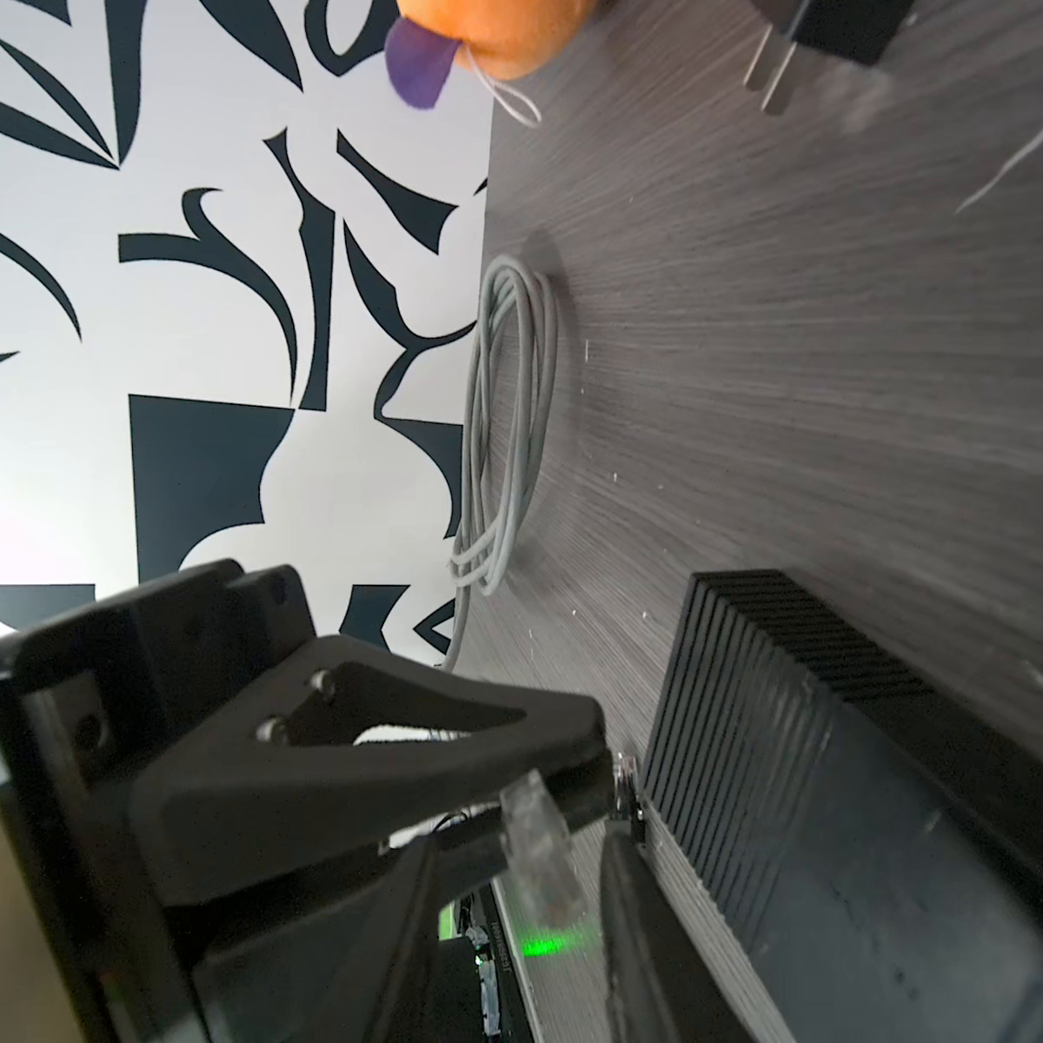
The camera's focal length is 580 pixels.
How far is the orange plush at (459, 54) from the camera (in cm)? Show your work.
Physical span: about 7.3 cm
Edge pixels: (386, 54), (555, 54)
Span in the image = 555 - 386 = 169 px
Distance from the camera = focal length * physical span / span in the image = 580 * 7.3 / 169 = 25.1 cm
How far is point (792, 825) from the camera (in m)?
0.117
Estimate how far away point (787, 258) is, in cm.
15.8
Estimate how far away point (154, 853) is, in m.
0.095
